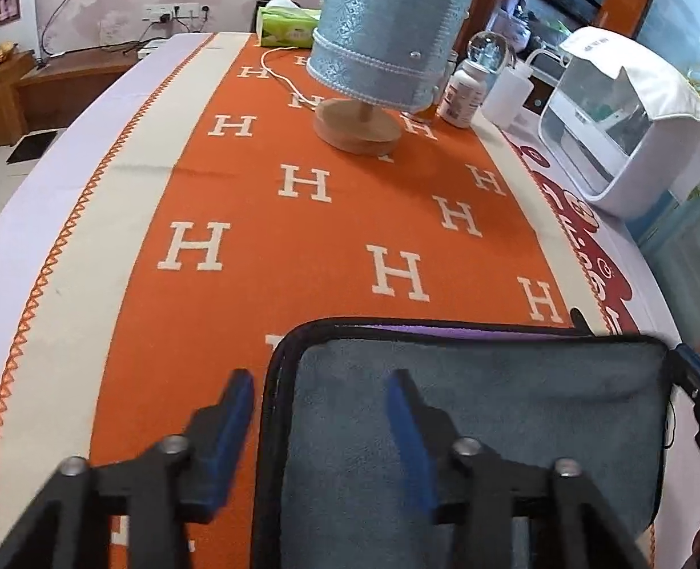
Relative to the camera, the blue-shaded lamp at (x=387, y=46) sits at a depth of 24.4 centimeters.
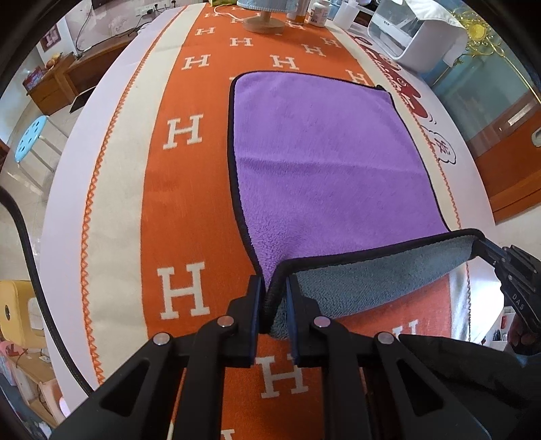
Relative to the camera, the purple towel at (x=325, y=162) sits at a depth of 21.5 centimeters.
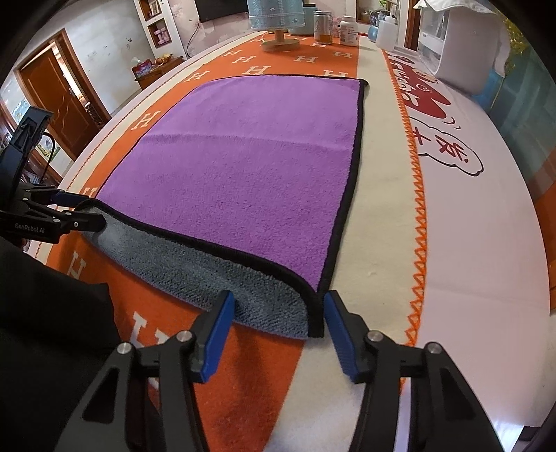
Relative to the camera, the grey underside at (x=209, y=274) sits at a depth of 13.1 centimeters.
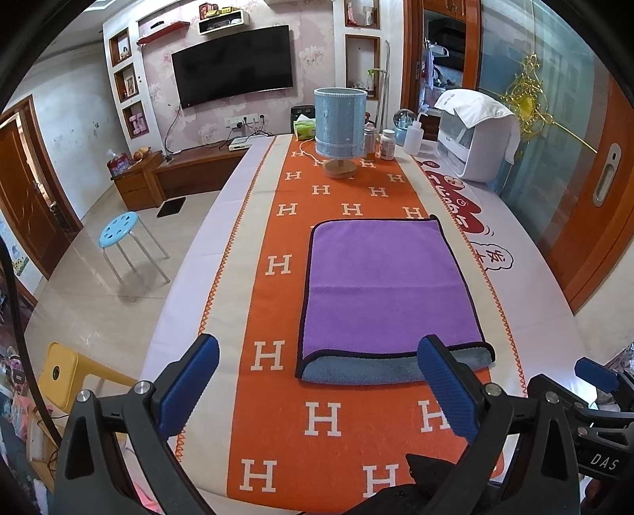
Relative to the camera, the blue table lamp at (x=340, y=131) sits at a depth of 53.6 centimeters.
